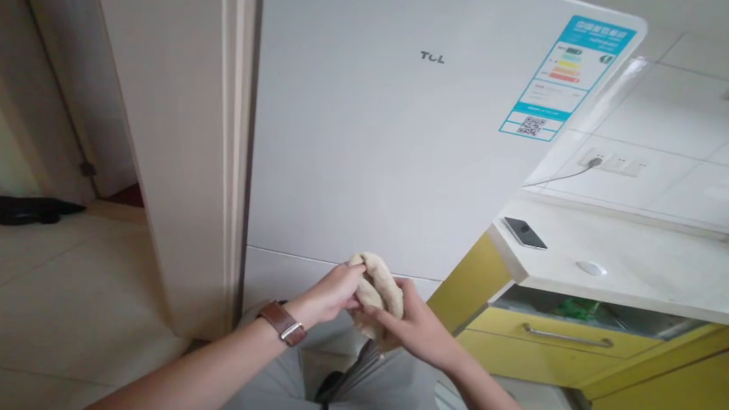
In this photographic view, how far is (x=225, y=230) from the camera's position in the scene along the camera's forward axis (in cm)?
65.2

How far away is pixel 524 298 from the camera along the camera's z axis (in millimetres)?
869

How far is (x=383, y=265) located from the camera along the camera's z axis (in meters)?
0.407

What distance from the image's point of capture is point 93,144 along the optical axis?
139.5 centimetres

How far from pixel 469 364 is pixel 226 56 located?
618 mm

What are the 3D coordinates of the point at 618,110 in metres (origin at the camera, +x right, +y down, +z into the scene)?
(0.850, -0.416, 0.864)

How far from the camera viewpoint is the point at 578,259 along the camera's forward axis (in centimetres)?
74.9

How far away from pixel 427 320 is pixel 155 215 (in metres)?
0.645

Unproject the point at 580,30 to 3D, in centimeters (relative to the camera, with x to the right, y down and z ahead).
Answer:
(29.5, -31.4, 34.5)

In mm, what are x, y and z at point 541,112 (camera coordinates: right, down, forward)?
(291, -200, 427)

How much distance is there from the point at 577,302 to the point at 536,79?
0.959m

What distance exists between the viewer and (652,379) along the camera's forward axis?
1043mm

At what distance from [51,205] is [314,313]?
2171 mm

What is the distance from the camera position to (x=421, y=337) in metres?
0.326

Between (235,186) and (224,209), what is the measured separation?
8.2 cm

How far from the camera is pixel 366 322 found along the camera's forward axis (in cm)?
37.1

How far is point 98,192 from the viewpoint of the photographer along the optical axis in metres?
1.633
